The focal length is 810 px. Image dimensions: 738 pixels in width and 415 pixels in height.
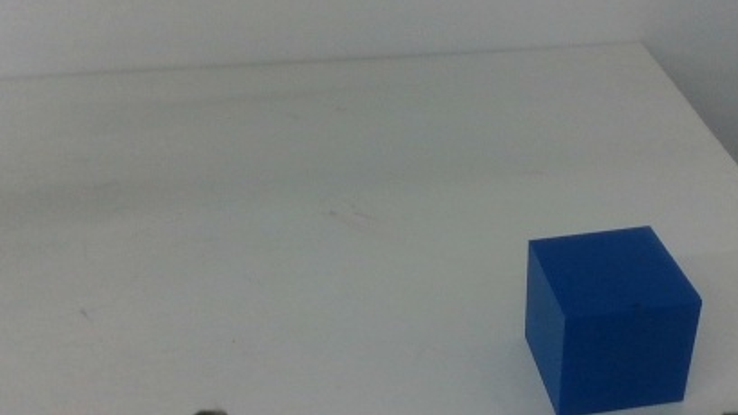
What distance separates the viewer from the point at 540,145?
0.496 m

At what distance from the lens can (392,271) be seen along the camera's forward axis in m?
0.395

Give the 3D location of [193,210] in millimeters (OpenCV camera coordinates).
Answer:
(-94, 2, 452)

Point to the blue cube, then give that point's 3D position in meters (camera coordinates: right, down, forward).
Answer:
[610,316], at (0.085, 0.038, 0.280)

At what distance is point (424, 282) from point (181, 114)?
254 millimetres

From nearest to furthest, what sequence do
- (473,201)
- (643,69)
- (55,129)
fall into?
1. (473,201)
2. (55,129)
3. (643,69)

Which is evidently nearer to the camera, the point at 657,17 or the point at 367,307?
the point at 367,307

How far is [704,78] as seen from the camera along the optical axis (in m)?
0.652

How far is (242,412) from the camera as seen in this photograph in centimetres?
32.3

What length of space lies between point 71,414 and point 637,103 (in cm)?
39.5

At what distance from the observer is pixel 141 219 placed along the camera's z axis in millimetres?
448

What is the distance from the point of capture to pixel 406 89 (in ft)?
1.903

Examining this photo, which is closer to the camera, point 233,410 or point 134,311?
point 233,410

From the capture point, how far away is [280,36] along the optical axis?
0.628 metres

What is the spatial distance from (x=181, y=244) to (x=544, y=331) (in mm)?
201

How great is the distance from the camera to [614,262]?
0.305 metres

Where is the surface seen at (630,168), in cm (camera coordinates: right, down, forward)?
(15.2, -2.3, 46.6)

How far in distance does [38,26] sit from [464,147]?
0.336 metres
